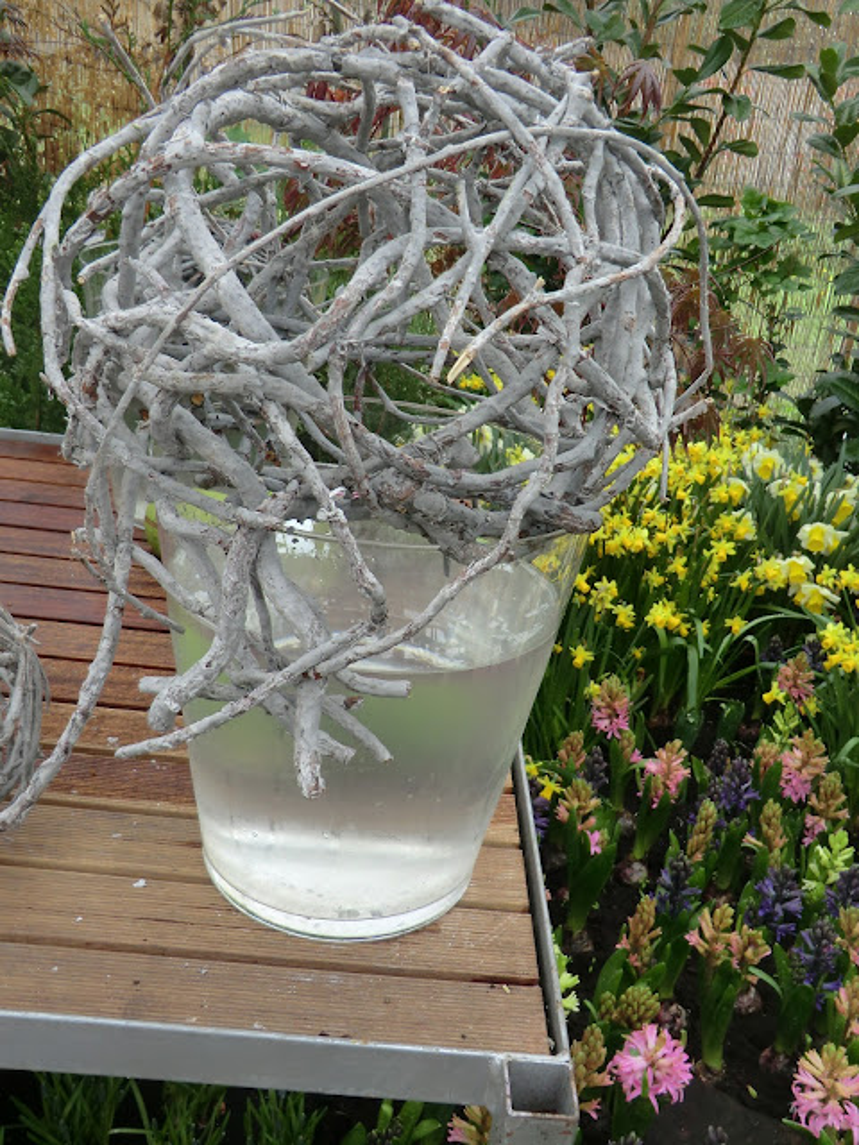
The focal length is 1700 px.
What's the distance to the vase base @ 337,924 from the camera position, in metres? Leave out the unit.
1.183

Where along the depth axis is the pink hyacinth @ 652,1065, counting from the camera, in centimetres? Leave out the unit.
133.7

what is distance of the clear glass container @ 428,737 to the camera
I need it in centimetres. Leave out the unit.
110.9

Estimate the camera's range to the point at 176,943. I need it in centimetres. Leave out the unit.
117.3

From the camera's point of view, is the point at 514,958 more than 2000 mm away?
No.

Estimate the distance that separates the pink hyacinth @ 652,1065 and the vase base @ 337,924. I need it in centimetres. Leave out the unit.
31.8

